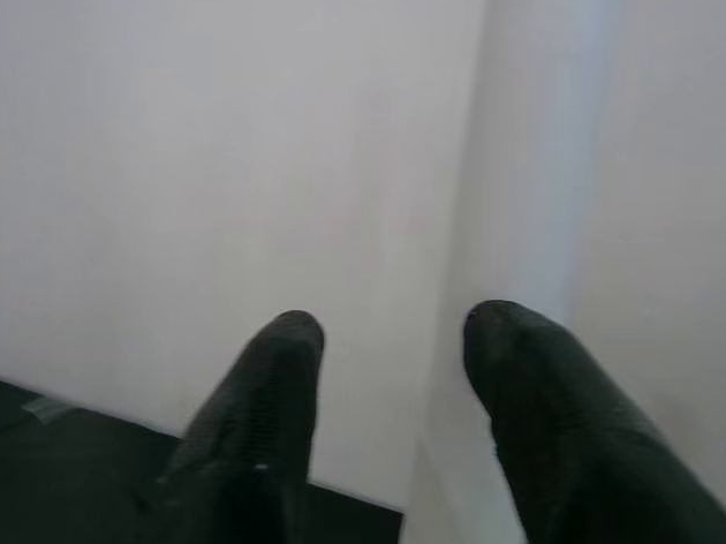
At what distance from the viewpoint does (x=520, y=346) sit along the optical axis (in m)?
0.08

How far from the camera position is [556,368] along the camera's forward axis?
70mm

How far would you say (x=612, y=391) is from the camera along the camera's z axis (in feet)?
0.22

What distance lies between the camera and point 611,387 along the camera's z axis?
2.75 inches

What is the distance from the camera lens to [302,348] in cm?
8.3
